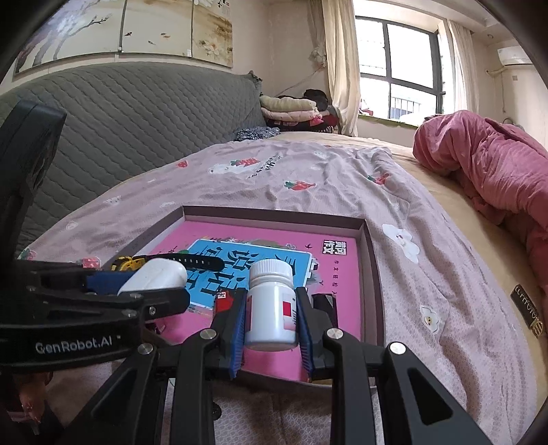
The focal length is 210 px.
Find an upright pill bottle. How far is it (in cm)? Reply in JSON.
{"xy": [271, 308], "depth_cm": 9.5}
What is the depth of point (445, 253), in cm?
22.1
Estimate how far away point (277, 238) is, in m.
0.29
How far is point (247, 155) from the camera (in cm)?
75.2
